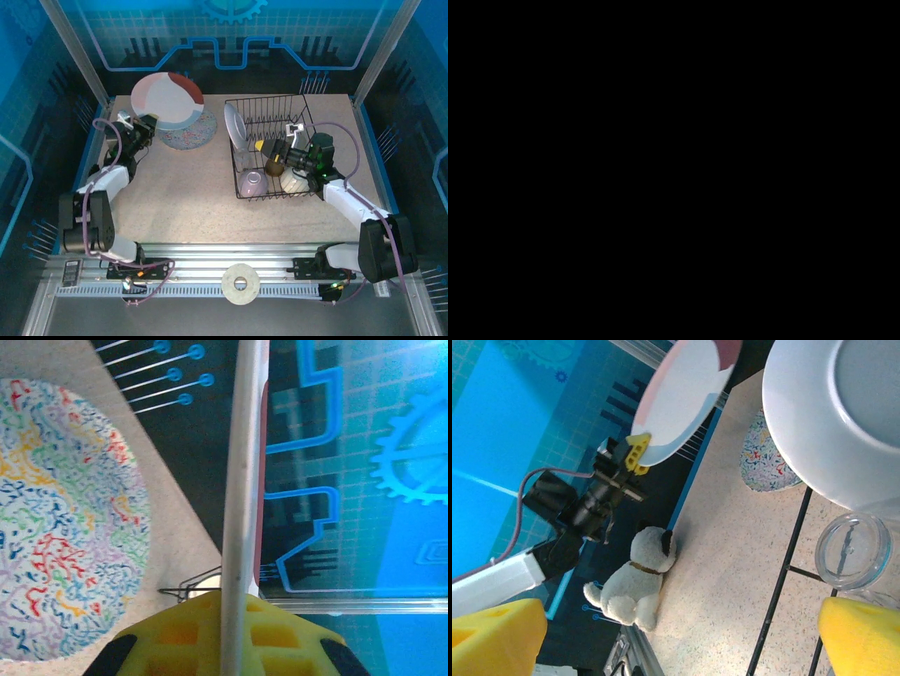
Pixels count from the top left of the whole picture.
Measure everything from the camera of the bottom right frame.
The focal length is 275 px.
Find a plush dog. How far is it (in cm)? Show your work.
Pixel: (638, 578)
Opposite edges: (615, 619), (643, 526)
Apparent size = sqrt((643 - 615)^2 + (619 - 526)^2) = 97 px
True size ≈ 22.1 cm
Distance = focal length * true size / apparent size = 275 * 22.1 / 97 = 62.7 cm
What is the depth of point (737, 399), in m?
0.727
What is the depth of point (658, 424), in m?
0.427
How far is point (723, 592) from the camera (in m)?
0.455
